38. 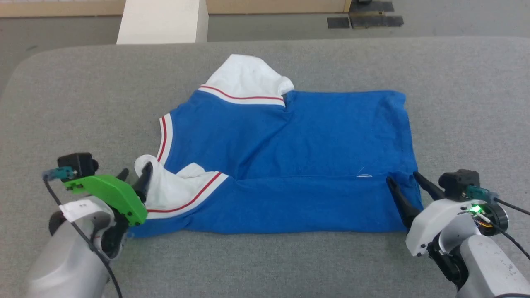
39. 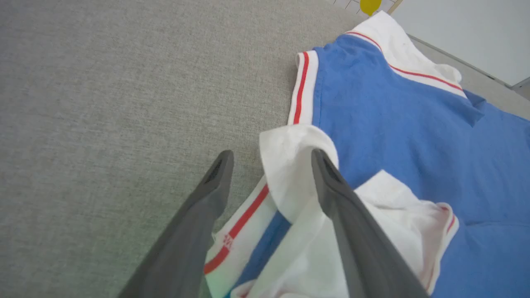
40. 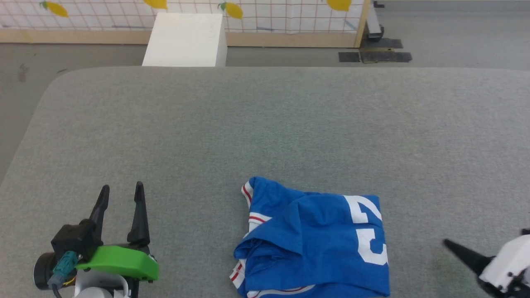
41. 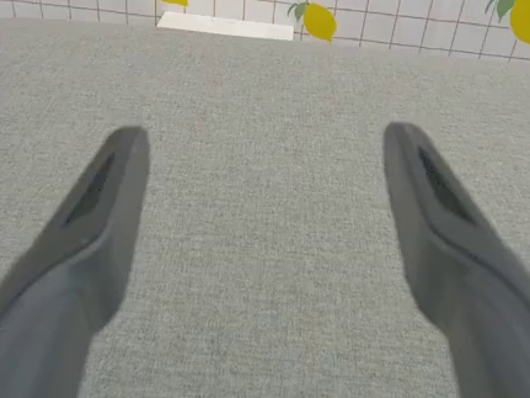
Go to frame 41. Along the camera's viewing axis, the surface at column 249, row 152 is 32.8 cm out.
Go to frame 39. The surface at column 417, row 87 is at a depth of 21.2 cm.
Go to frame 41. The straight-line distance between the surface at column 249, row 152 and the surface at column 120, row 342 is 12.7 cm.
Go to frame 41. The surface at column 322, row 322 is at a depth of 25.1 cm.
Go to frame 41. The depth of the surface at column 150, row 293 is 25.6 cm.
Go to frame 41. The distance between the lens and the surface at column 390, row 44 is 90.7 cm.
